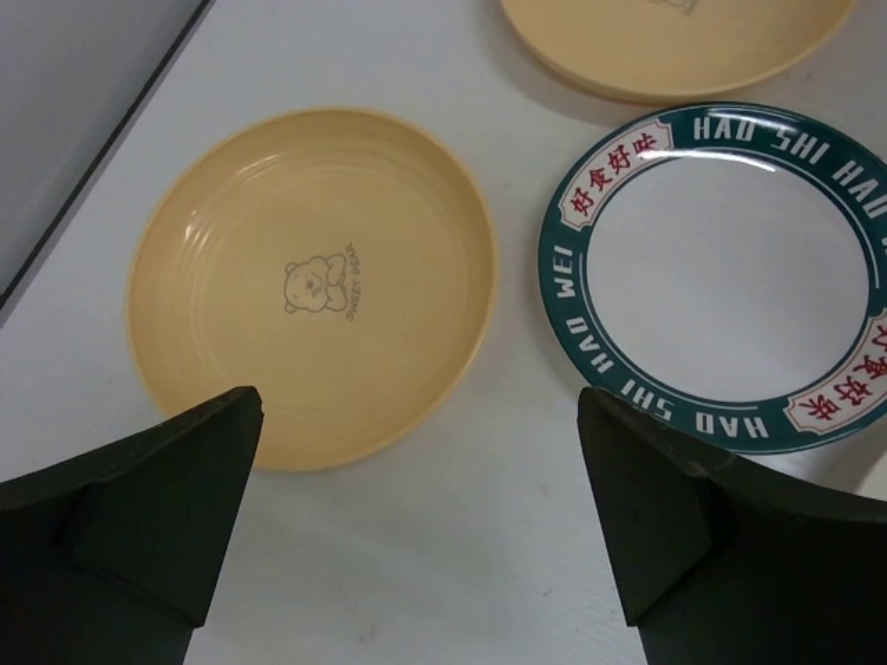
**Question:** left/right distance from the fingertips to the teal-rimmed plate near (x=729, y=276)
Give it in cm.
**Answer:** right by 14.8

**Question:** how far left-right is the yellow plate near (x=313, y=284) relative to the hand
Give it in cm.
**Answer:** left by 6.7

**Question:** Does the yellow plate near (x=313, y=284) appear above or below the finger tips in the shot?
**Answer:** above

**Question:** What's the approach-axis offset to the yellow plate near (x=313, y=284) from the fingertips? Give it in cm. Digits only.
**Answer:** 13.2

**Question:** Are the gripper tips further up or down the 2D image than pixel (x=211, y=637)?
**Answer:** up

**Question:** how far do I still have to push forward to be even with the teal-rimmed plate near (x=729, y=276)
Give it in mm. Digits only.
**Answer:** 113

